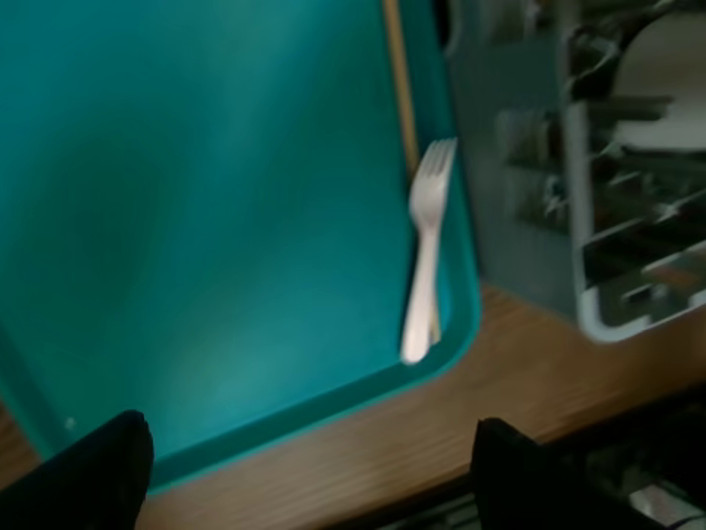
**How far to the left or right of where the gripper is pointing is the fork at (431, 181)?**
right 7.3 cm

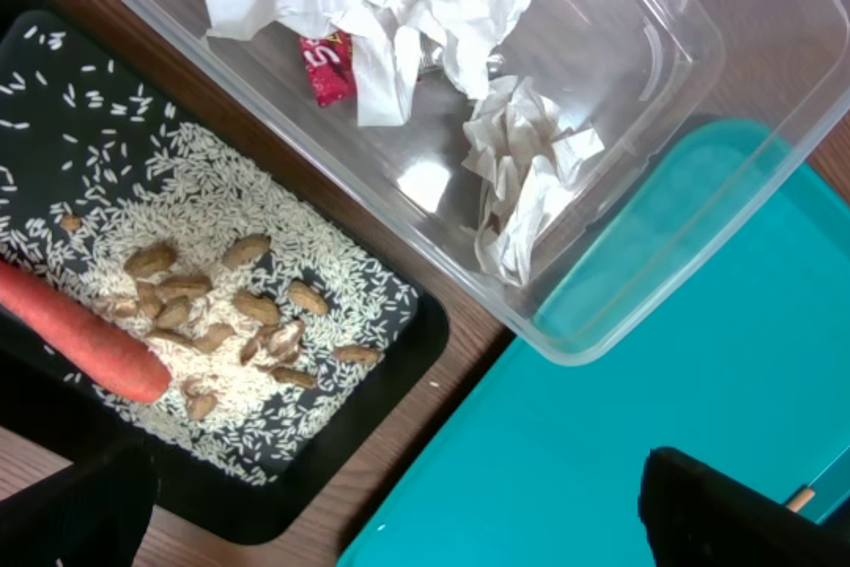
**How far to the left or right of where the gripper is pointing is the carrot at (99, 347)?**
left 15.8 cm

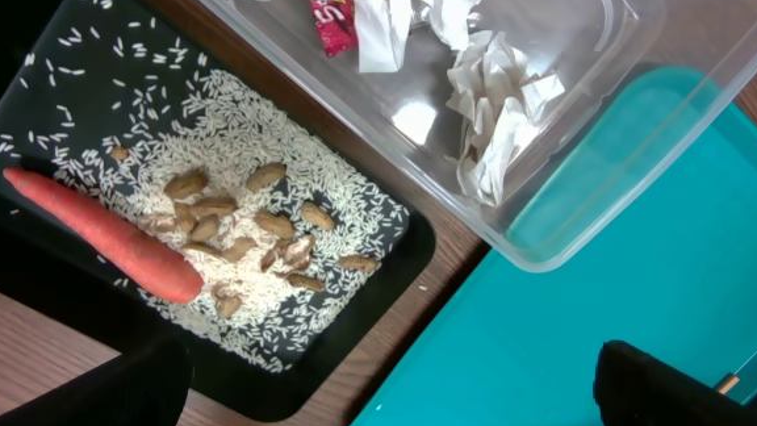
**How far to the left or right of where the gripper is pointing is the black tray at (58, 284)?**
left 21.6 cm

